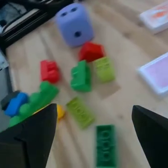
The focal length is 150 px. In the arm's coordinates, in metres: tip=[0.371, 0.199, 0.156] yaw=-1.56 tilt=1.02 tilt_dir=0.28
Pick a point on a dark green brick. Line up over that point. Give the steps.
Dark green brick: at (105, 144)
Going straight down, the gripper lands at: (129, 152)
Gap right in the picture ≈ -0.033 m
Gap up in the picture ≈ 0.010 m
Picture right, in the arm's axes = (cos(yaw), sin(yaw)) = (cos(-1.56), sin(-1.56)) = (0.011, -1.000)
Picture up, in the arm's axes = (-sin(yaw), cos(yaw)) = (1.000, 0.011)
Move = gap right · picture right + gap up · picture up = -0.033 · (0.011, -1.000) + 0.010 · (1.000, 0.011) = (0.010, 0.033) m
Target = tip + move = (0.371, 0.199) + (0.010, 0.033) = (0.381, 0.232) m
Length of the move = √(0.010² + 0.033²) = 0.034 m
Lined up before moving (within 0.02 m)? 0.034 ≥ 0.02, so no
